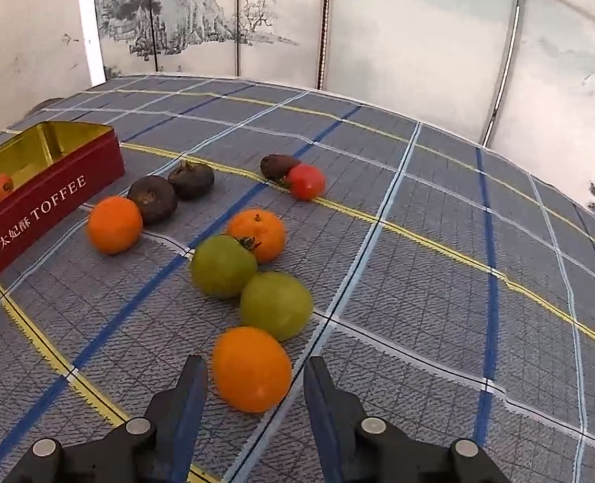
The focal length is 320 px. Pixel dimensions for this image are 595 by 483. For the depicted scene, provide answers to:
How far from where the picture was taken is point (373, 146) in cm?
37.9

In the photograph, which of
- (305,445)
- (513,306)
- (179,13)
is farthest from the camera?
(179,13)

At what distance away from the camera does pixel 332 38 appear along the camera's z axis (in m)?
0.77

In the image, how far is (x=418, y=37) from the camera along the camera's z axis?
666 millimetres

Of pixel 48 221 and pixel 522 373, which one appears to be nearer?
pixel 522 373

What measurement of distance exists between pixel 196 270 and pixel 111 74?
192.6 centimetres

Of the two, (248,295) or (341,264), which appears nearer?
(248,295)

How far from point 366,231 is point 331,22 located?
0.79 metres

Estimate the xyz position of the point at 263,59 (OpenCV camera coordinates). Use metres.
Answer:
(-0.099, -0.662, 1.023)

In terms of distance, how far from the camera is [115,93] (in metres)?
0.55

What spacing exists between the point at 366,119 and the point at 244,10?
90.7cm

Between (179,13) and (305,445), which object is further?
(179,13)

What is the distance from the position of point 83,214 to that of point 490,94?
0.88 metres

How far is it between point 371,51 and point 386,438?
35.73 inches

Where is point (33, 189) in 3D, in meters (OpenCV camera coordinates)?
(-0.205, -0.050, 0.190)

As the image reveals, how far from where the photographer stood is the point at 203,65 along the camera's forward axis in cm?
122.3

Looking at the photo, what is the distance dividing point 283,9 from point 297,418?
1.10 m

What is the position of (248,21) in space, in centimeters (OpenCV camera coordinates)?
(-14.7, -83.1, 98.9)

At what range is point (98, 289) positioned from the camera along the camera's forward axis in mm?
175

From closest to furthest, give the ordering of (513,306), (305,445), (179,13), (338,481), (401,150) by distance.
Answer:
(338,481) → (305,445) → (513,306) → (401,150) → (179,13)

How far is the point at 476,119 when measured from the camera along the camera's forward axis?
0.72m

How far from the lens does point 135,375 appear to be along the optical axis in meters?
0.14

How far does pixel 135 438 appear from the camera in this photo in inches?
2.36
